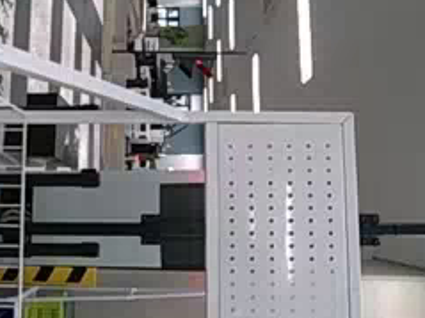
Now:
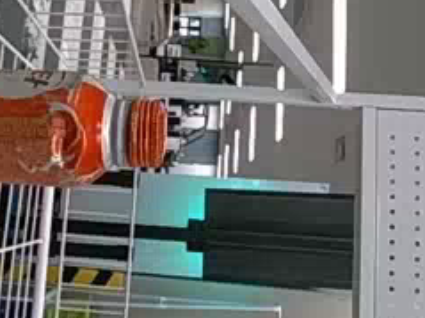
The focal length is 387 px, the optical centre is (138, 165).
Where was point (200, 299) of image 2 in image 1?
[171, 287]
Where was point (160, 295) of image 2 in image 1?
[132, 287]
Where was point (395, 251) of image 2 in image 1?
[235, 240]
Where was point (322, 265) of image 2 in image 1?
hidden
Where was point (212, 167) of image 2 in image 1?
[199, 156]
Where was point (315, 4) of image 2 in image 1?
out of view
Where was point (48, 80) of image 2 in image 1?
out of view
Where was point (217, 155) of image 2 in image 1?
[200, 145]
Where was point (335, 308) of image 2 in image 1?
hidden
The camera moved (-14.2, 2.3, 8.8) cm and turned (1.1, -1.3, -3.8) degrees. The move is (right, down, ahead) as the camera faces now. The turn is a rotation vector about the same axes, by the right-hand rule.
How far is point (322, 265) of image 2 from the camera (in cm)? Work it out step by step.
Match in image 1: hidden, so can't triangulate
Depth by eye ≈ 131.5 cm
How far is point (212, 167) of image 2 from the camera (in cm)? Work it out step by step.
Match in image 1: (199, 156)
Lens distortion: small
Without the rotation = (199, 156) rotated by (-1.1, 1.3, 3.8) degrees = (208, 168)
Parallax in x = 208 - 212 = -4 px, too small to triangulate
Depth by eye ≈ 832.4 cm
